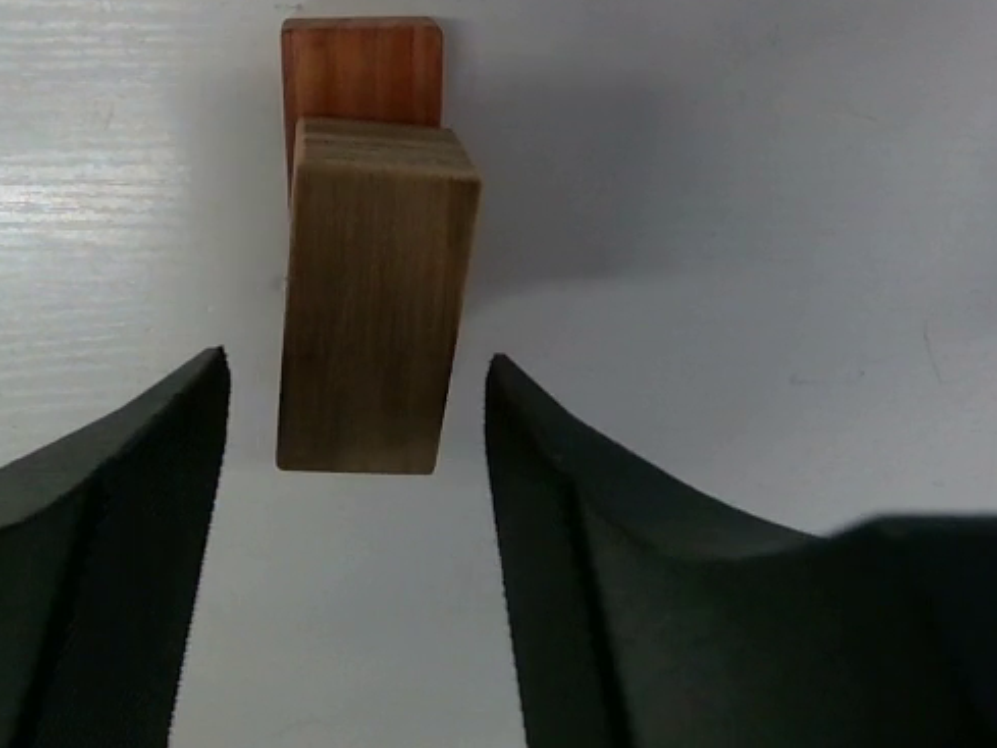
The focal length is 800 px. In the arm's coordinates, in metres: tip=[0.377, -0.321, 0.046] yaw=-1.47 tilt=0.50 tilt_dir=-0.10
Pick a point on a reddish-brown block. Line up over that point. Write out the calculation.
Reddish-brown block: pixel (363, 70)
Spot straight below the gripper: (352, 362)
Offset right in the picture ≈ 0.004 m
Offset up in the picture ≈ 0.051 m
Picture right, in the arm's axes = (cos(yaw), sin(yaw)) = (cos(-1.47), sin(-1.47)) = (0.101, -0.995)
Picture up, in the arm's axes = (-sin(yaw), cos(yaw)) = (0.995, 0.101)
Move = offset right · picture right + offset up · picture up = 0.004 · (0.101, -0.995) + 0.051 · (0.995, 0.101) = (0.051, 0.001) m
New position = tip + move = (0.377, -0.321) + (0.051, 0.001) = (0.428, -0.320) m
Length of the move = √(0.051² + 0.001²) = 0.051 m
Lined up before the move (within 0.02 m)? 0.051 ≥ 0.02, so no
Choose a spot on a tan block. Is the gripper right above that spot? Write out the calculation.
Tan block: pixel (376, 308)
Spot straight below the gripper: (352, 362)
Offset right in the picture ≈ 0.004 m
Offset up in the picture ≈ 0.017 m
Picture right, in the arm's axes = (cos(yaw), sin(yaw)) = (cos(-1.47), sin(-1.47)) = (0.101, -0.995)
Picture up, in the arm's axes = (-sin(yaw), cos(yaw)) = (0.995, 0.101)
Move = offset right · picture right + offset up · picture up = 0.004 · (0.101, -0.995) + 0.017 · (0.995, 0.101) = (0.017, -0.002) m
New position = tip + move = (0.377, -0.321) + (0.017, -0.002) = (0.394, -0.323) m
Length of the move = √(0.017² + (-0.002)²) = 0.017 m
Lined up (within 0.02 m)? 0.017 < 0.02, so yes
